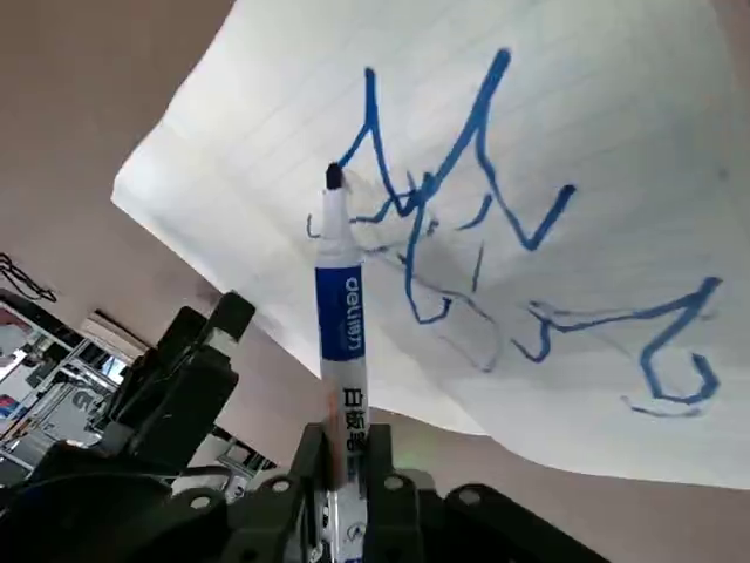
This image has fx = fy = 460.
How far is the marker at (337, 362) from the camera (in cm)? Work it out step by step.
Physical span ~ 1.3 cm
Endpoints: (321, 363), (364, 361)
Span in pixels = sqrt((364 - 321)**2 + (363 - 361)**2) = 43 px
Distance = focal length * physical span / span in pixels = 460 * 1.3 / 43 = 13.9 cm
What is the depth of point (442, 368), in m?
0.201
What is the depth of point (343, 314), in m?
0.129
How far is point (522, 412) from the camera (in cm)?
19.4
